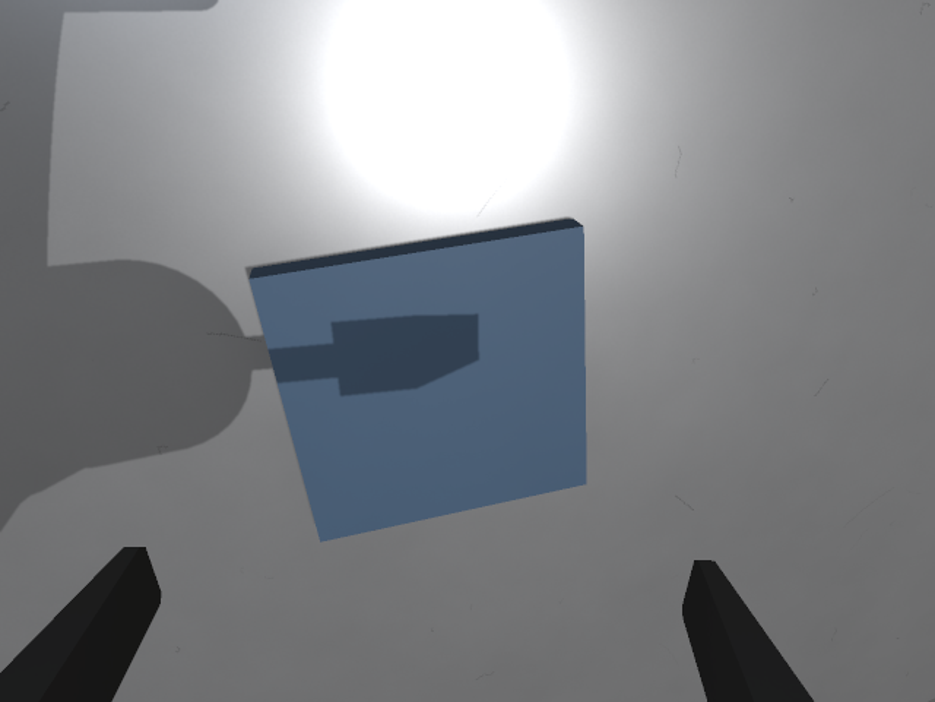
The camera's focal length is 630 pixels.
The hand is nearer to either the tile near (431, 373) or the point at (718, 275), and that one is the tile near (431, 373).
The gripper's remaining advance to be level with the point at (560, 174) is 11.4 centimetres.
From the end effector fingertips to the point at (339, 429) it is 9.5 centimetres.
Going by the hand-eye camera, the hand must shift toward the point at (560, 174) up.
